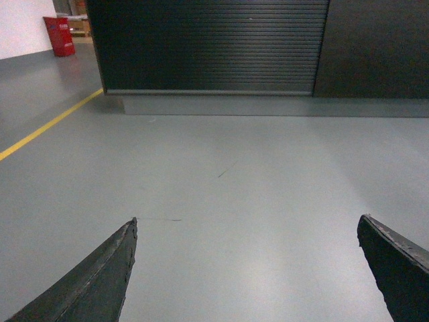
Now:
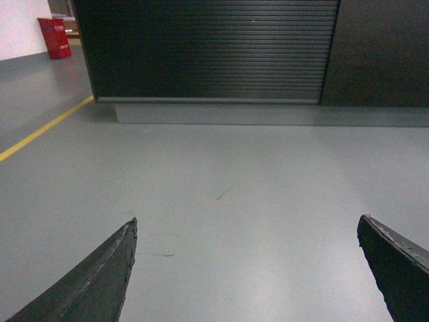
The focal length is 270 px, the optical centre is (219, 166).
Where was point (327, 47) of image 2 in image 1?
[319, 42]
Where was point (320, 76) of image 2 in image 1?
[312, 70]
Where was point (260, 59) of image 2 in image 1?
[258, 54]
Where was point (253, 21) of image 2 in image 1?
[250, 19]
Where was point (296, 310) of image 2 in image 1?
[287, 264]
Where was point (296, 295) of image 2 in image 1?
[288, 253]
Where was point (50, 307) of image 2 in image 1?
on the gripper
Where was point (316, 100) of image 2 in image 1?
[309, 92]
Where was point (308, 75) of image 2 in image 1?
[302, 68]
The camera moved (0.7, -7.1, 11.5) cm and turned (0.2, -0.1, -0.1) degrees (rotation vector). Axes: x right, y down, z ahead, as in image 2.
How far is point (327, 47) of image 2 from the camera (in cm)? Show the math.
In image 1: (319, 42)
Lens distortion: small
With the camera's turn undone = (319, 42) rotated by (-0.2, 0.1, 0.1) degrees = (320, 43)
Shift in x = 320 − 327 = -7 px, too small to triangulate
Depth by eye ≈ 137.0 cm
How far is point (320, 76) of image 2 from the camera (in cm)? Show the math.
In image 1: (312, 70)
Lens distortion: small
With the camera's turn undone = (312, 70) rotated by (-0.2, 0.1, 0.1) degrees = (313, 71)
Shift in x = 313 − 320 = -7 px, too small to triangulate
Depth by eye ≈ 143.3 cm
